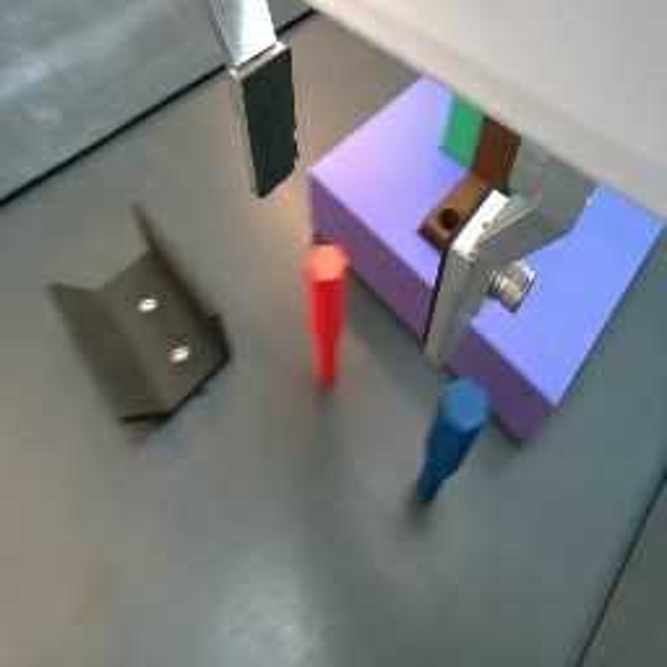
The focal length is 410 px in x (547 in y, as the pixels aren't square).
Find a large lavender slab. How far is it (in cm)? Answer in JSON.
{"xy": [371, 196], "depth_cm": 33.1}
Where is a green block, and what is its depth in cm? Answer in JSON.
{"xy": [465, 126], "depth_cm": 32.8}
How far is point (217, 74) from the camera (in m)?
0.501
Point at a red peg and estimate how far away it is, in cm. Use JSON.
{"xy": [324, 264], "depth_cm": 24.0}
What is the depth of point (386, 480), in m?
0.287
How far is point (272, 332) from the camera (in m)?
0.340
